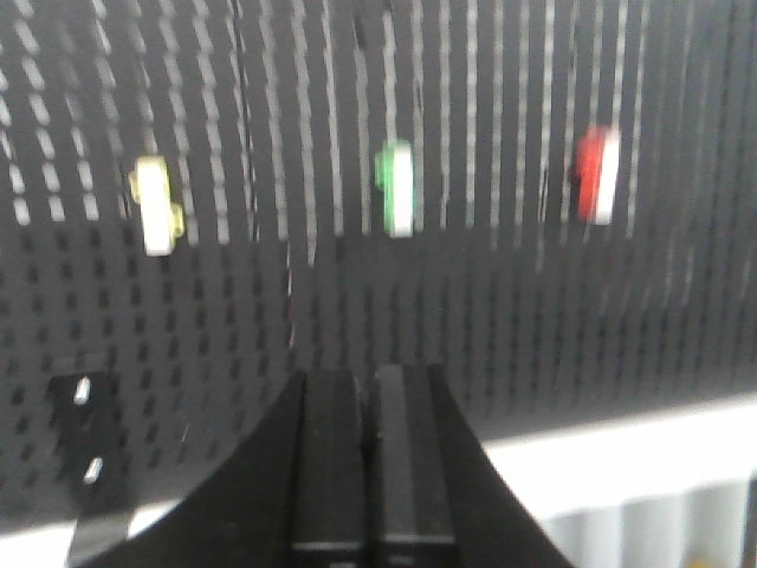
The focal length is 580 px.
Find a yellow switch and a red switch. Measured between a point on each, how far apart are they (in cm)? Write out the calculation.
Yellow switch: pixel (156, 204), depth ≈ 29.0 cm
Red switch: pixel (597, 175), depth ≈ 34.4 cm
Difference in the image plane ≈ 24.2 cm
Depth difference = 34.4 − 29.0 = 5.4 cm
Total distance = √(difference in the image plane² + depth difference²) = √(24.2² + 5.4²) = 24.8 cm
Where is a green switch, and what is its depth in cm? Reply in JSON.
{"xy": [398, 186], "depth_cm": 31.3}
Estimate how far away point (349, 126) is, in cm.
31.5
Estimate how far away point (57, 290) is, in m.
0.297
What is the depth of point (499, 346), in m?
0.366
